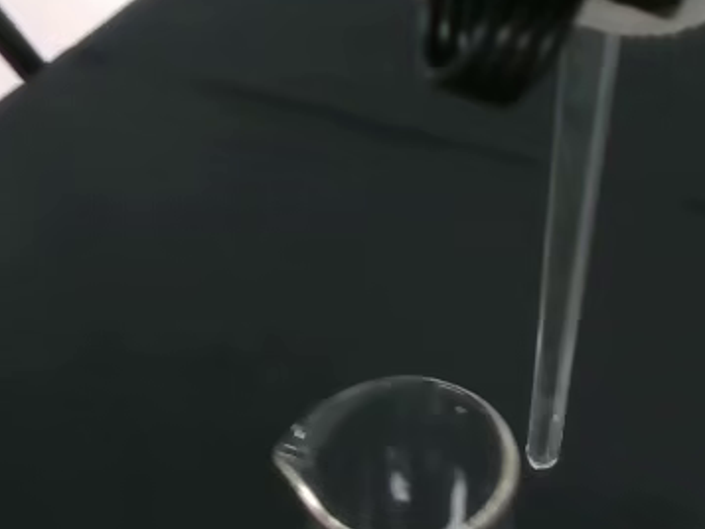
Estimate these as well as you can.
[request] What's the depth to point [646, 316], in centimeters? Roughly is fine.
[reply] 55 cm
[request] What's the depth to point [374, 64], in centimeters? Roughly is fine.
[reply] 73 cm
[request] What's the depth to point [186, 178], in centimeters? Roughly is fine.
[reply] 66 cm
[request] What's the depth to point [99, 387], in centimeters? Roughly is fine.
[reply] 54 cm
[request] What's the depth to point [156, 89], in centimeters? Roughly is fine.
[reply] 73 cm
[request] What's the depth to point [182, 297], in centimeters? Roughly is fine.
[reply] 58 cm
